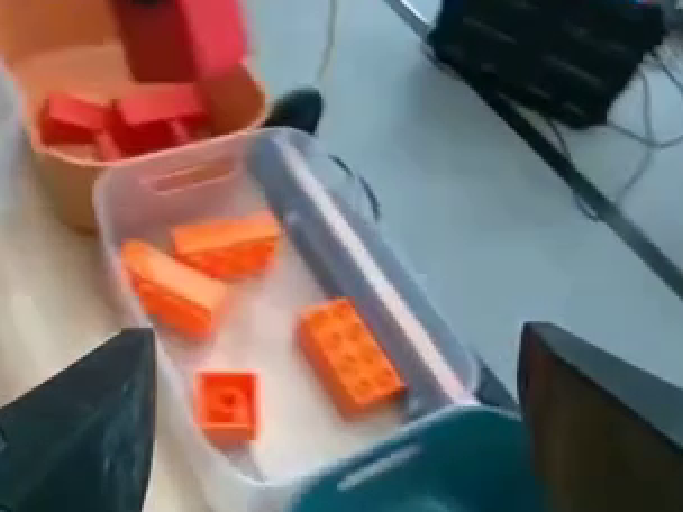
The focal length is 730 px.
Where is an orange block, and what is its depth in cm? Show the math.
Pixel: (353, 369)
Edges: (315, 309), (377, 405)
Size in pixels = sqrt((377 - 315)**2 + (405 - 309)**2) = 114 px
Physical size ~ 6.6 cm
Distance from the camera = focal length * physical size / size in pixels = 730 * 6.6 / 114 = 42.3 cm
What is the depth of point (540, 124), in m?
2.05
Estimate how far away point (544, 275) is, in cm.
169.2
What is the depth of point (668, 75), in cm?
235.4
